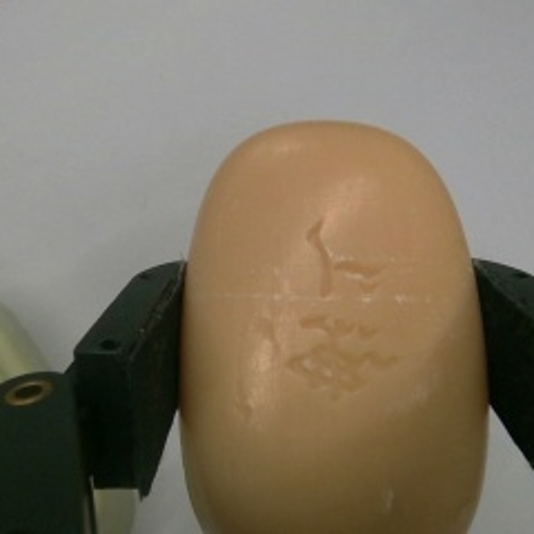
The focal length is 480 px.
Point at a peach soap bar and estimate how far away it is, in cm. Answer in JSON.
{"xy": [334, 383], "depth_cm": 7.4}
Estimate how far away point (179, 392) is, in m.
0.085
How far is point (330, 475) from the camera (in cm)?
7.0
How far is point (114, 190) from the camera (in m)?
0.230
